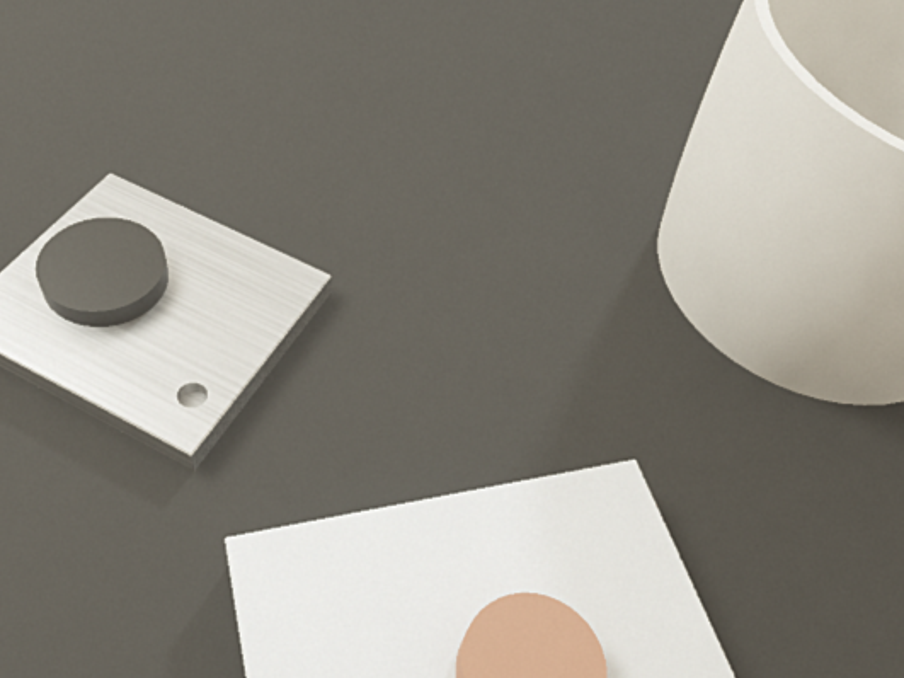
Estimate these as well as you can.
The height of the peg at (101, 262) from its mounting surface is 7 mm.
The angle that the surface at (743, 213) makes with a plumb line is 3 degrees.
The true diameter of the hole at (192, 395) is 9 mm.
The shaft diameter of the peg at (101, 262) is 37 mm.
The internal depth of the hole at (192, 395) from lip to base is 5 mm.
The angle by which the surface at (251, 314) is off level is 0 degrees.
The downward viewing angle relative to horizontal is 52 degrees.
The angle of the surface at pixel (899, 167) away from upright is 0 degrees.
